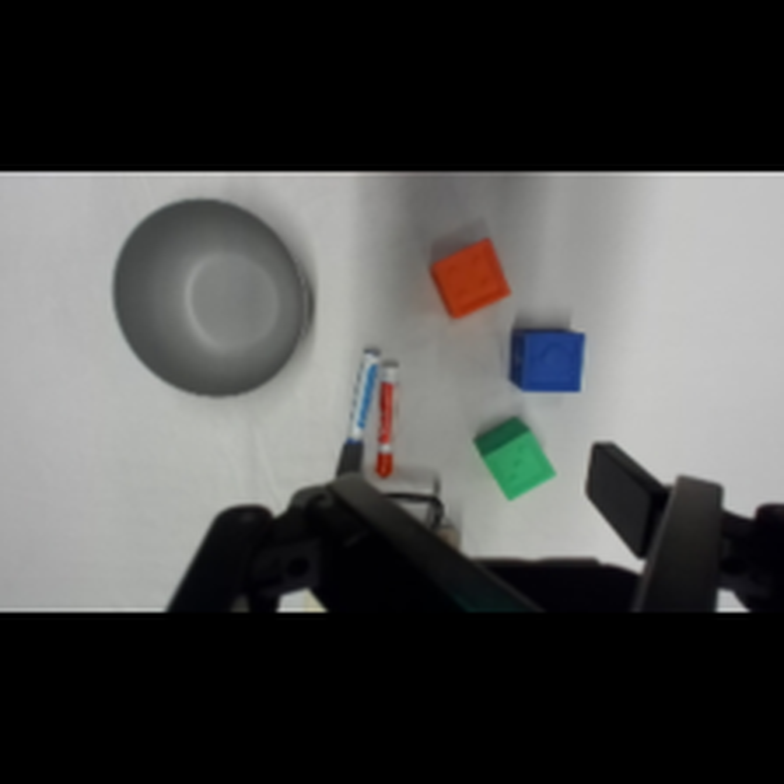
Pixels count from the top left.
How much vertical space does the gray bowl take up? 0.054 meters
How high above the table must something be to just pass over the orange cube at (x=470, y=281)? 0.049 meters
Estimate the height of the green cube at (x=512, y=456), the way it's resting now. 0.052 meters
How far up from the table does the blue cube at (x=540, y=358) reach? 0.054 meters
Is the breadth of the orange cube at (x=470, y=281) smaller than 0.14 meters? yes
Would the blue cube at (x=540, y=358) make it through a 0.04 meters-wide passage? no
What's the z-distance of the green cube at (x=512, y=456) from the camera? 0.411 meters
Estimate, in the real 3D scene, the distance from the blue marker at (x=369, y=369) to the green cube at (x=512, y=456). 0.167 meters
